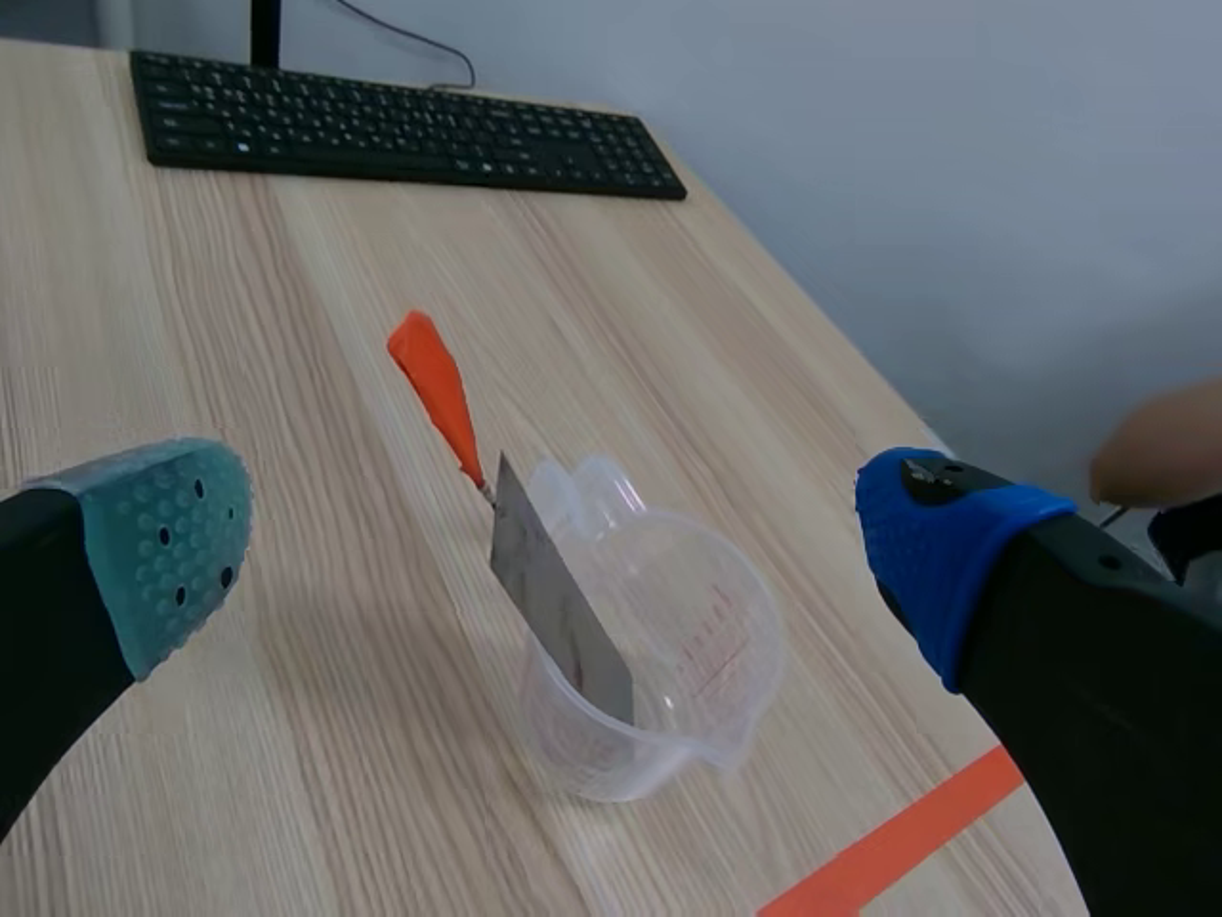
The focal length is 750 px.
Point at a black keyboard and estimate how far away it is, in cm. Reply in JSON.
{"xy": [210, 115], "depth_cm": 48.0}
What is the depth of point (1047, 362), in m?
0.82
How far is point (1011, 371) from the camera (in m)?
0.84
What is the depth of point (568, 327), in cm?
48.7
